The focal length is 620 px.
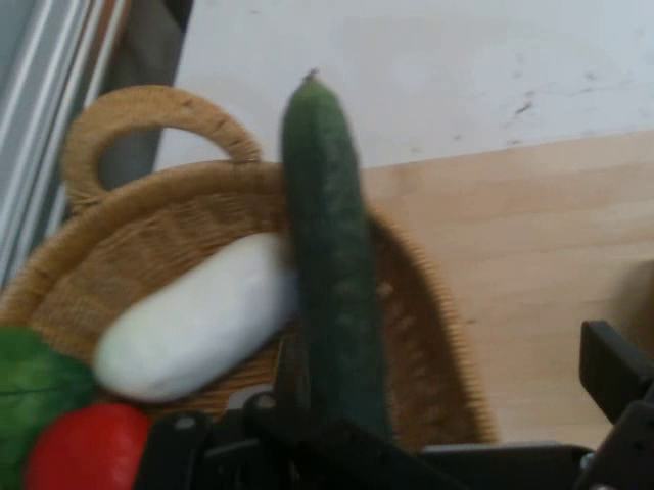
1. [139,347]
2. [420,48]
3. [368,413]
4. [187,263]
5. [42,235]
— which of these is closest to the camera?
[368,413]

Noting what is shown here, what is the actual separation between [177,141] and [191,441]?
37.8 centimetres

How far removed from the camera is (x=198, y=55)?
1.633ft

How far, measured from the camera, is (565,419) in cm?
32.0

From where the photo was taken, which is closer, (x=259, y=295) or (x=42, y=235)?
(x=259, y=295)

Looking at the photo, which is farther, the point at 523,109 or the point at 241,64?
the point at 241,64

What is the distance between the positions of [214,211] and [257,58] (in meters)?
0.174

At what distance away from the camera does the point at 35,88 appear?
581 mm

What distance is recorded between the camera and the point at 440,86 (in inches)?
17.02

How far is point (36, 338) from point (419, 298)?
0.208 meters

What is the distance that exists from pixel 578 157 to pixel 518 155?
1.36 inches

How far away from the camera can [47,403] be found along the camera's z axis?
32.5 cm

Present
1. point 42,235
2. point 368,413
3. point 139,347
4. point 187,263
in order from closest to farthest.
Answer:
point 368,413 → point 139,347 → point 187,263 → point 42,235

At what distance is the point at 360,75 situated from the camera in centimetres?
45.2

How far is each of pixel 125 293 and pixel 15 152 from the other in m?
0.261

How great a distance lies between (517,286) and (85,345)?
0.250 metres

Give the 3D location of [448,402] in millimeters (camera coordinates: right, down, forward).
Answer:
(56, 74, 290)

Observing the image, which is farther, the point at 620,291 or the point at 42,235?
the point at 42,235

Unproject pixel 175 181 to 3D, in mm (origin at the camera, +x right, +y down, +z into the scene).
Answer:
(-84, -35, 343)

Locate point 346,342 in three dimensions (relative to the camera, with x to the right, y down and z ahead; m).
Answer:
(0.008, 0.044, 0.273)

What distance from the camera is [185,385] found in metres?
0.322

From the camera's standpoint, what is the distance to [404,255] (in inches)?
11.58

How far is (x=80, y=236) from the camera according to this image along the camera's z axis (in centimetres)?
34.5
